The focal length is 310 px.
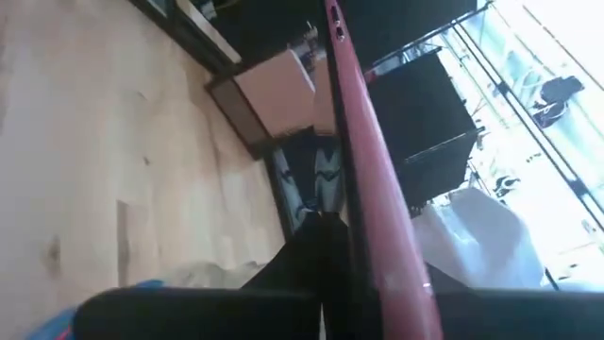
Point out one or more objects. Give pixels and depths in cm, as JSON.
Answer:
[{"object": "phone", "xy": [367, 161], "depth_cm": 6.2}]

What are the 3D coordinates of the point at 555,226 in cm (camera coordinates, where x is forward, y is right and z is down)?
(262.9, 218.3, 46.9)

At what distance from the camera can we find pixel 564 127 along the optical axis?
8.915 ft

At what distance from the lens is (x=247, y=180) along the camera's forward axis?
555 millimetres

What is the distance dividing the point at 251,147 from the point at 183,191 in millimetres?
249

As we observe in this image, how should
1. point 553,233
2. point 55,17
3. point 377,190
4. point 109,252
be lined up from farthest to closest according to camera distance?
point 553,233
point 55,17
point 109,252
point 377,190

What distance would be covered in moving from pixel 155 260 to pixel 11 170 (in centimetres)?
13.3

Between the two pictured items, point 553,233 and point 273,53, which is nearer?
point 273,53

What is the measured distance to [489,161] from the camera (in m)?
2.913

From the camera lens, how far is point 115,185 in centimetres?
28.9

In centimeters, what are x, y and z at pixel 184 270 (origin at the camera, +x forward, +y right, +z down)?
(32.4, -12.6, 10.5)

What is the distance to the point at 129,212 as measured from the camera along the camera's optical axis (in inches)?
11.44

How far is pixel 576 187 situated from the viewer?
103.16 inches

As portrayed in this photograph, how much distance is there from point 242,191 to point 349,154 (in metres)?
0.467

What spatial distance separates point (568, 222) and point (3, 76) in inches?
137.22

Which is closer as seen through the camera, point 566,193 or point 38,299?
point 38,299

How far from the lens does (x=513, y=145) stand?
9.382 ft

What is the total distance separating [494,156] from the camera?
290.4 cm
